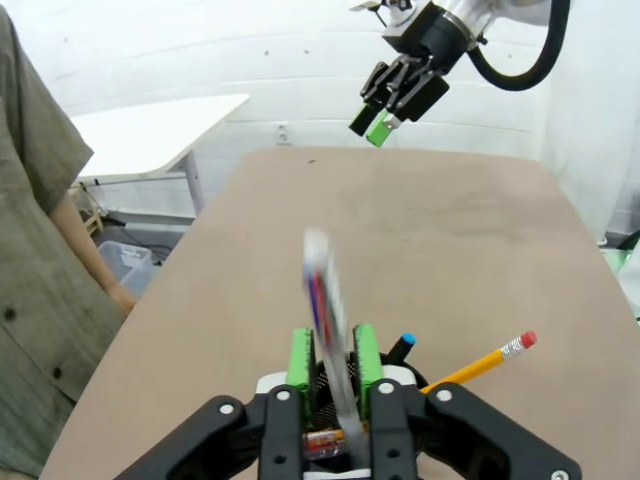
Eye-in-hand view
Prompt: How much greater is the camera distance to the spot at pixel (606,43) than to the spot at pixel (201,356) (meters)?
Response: Estimated 0.735 m.

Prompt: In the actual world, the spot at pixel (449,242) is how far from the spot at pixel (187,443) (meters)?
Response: approx 0.425 m

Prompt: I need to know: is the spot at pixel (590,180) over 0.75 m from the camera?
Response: Yes

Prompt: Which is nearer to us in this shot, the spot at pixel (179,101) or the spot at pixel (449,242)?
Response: The spot at pixel (449,242) is closest.

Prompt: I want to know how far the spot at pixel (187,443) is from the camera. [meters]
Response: That's 0.079 m.

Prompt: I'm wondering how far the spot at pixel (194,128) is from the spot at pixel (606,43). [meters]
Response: Looks like 1.626 m.

